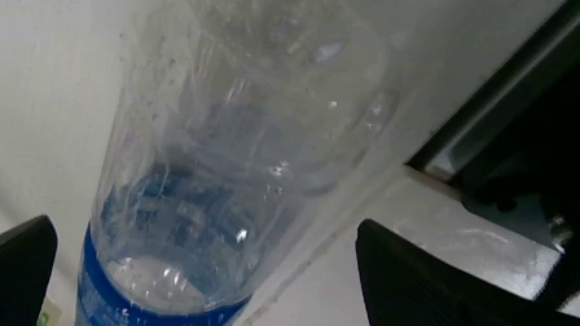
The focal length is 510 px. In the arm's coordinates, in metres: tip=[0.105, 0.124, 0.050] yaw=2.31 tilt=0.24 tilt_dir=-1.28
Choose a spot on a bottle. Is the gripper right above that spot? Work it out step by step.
Bottle: at (258, 95)
Going straight down, the gripper lands at: (236, 139)
Error right in the image ~ 0.007 m
Error up in the image ~ 0.018 m
Image right, in the arm's axes = (cos(yaw), sin(yaw)) = (cos(2.31), sin(2.31)) = (-0.674, 0.739)
Image up, in the arm's axes = (-sin(yaw), cos(yaw)) = (-0.739, -0.674)
Move = error right * image right + error up * image up = 0.007 * (-0.674, 0.739) + 0.018 * (-0.739, -0.674) = (-0.018, -0.007) m
New position = tip + move = (0.105, 0.124) + (-0.018, -0.007) = (0.087, 0.117) m
Distance to move = sqrt((-0.018)**2 + (-0.007)**2) = 0.019 m
Lined up (within 0.02 m)? 0.019 < 0.02, so yes
